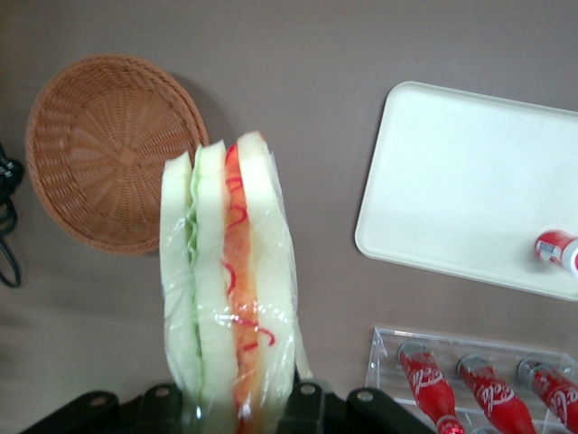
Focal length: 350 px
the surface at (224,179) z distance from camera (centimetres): 14.4
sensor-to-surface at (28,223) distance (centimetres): 60.7
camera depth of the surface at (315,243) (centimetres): 56.3
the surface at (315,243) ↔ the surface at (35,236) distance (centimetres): 49.0
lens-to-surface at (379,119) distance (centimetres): 52.1
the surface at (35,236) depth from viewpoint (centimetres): 61.0
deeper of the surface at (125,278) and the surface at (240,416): surface at (125,278)
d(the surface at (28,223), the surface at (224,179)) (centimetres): 63.3
